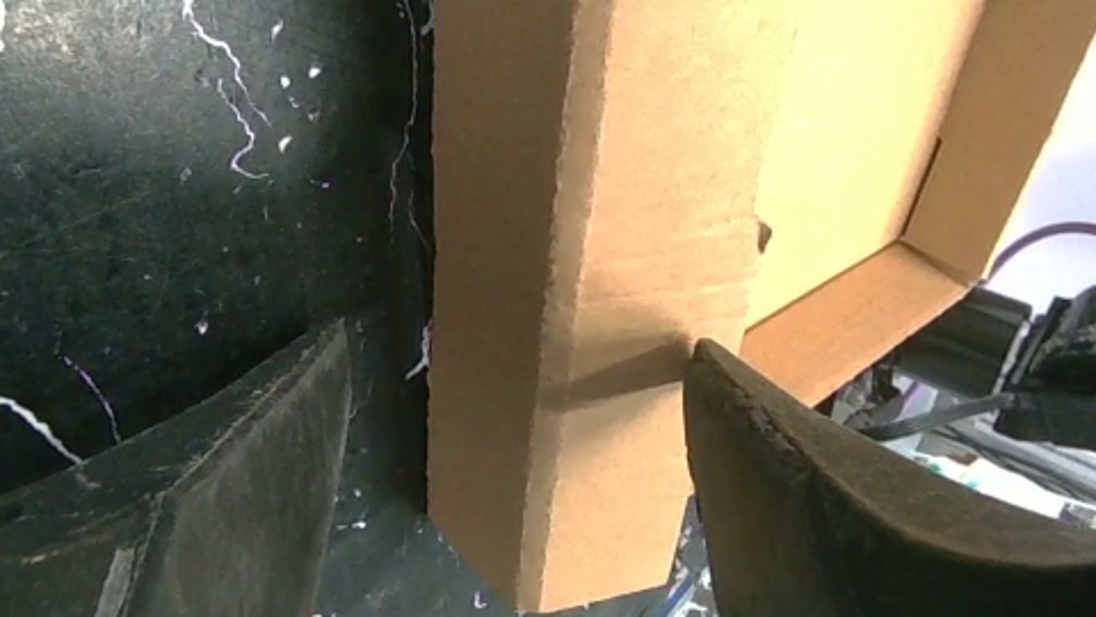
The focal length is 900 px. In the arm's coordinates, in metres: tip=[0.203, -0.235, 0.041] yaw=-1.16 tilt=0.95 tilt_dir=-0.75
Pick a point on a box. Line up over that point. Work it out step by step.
Box: at (759, 62)
Going straight down, the gripper lands at: (511, 355)
Offset right in the picture ≈ 0.022 m
Offset up in the picture ≈ 0.050 m
Picture right, in the arm's axes = (cos(yaw), sin(yaw)) = (cos(-1.16), sin(-1.16)) = (0.399, -0.917)
Picture up, in the arm's axes = (-sin(yaw), cos(yaw)) = (0.917, 0.399)
Move = offset right × picture right + offset up × picture up = 0.022 × (0.399, -0.917) + 0.050 × (0.917, 0.399) = (0.055, 0.000) m
Goal = tip + move = (0.203, -0.235) + (0.055, 0.000) = (0.258, -0.235) m
Length of the move = √(0.055² + 0.000²) = 0.055 m
Already lined up (within 0.02 m)? 0.055 ≥ 0.02, so no
